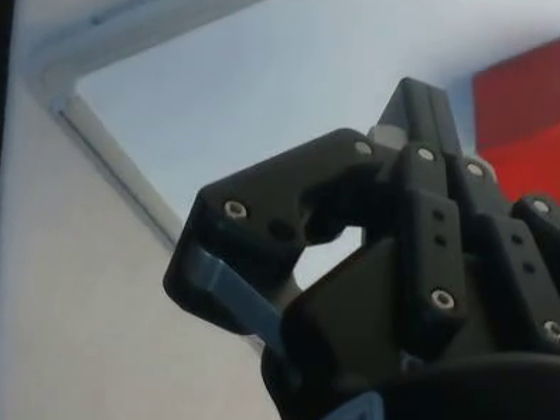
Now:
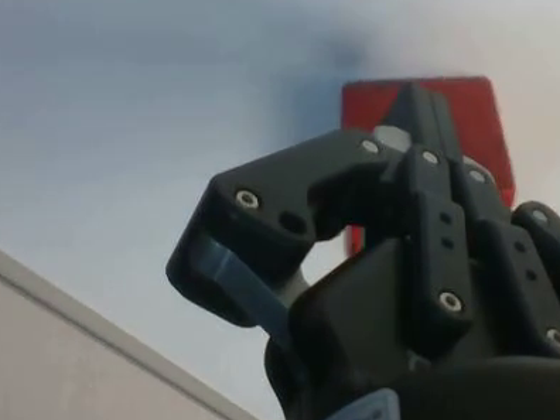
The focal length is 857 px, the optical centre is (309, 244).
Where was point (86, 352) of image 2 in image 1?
[245, 370]
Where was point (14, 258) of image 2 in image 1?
hidden
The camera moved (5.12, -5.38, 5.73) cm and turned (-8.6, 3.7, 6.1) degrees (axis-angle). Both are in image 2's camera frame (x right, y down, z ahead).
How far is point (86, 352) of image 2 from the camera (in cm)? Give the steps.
Same point in image 1: (245, 370)
Lens distortion: small
With the camera's turn undone = (245, 370) rotated by (8.6, -3.7, -6.1) degrees = (197, 250)
Shift in x = 197 - 86 = 111 px
Pixels from centre = 197 - 309 = -112 px
Depth = (focal length * move right - pixels from centre * move ahead) / shift = (857 * 5.12 - (-112) * 5.73) / 111 = (4387.84 - (-641.76)) / 111 = 5029.6 / 111 = 45.3 cm
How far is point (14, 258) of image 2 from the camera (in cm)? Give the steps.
Same point in image 1: hidden, so can't triangulate
Estimated depth ≈ 36.7 cm
